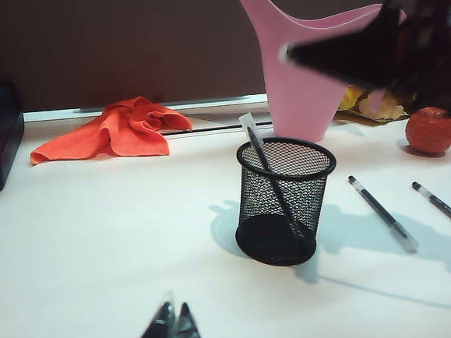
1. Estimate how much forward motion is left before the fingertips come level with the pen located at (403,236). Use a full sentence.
The approach depth from the fingertips to the pen located at (403,236) is about 0.235m.
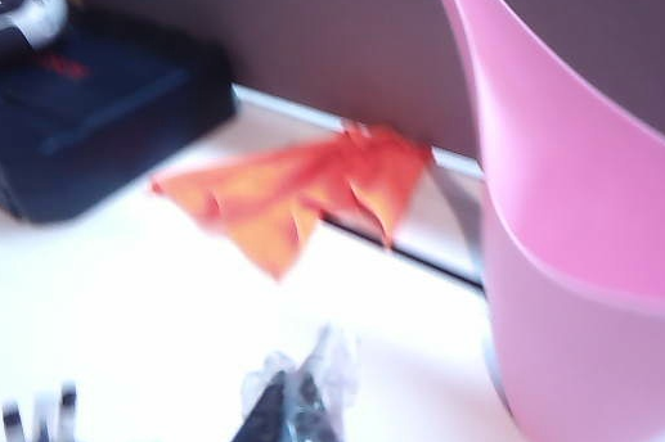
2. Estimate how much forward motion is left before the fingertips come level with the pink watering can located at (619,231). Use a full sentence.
The approach depth from the fingertips to the pink watering can located at (619,231) is about 0.194m.
